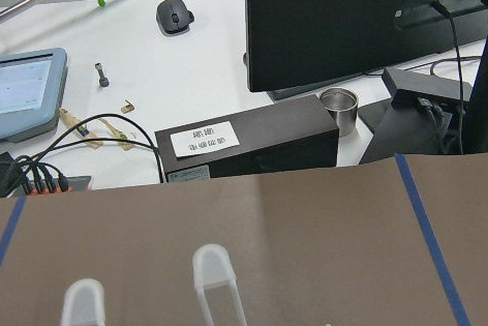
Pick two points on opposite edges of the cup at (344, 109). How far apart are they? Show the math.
True size ≈ 6.5 cm
Edges: (332, 88), (354, 127)
Size in the image = √((354 - 332)² + (127 - 88)²) = 45 px
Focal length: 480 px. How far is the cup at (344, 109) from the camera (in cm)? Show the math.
Distance from the camera = focal length × true size / size in the image = 480 × 6.5 / 45 = 69.3 cm
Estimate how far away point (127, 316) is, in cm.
39.6
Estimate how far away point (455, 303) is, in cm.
38.9
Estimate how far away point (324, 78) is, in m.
0.572
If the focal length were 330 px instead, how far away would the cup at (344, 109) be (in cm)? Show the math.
Distance from the camera = focal length × true size / size in the image = 330 × 6.5 / 45 = 47.7 cm
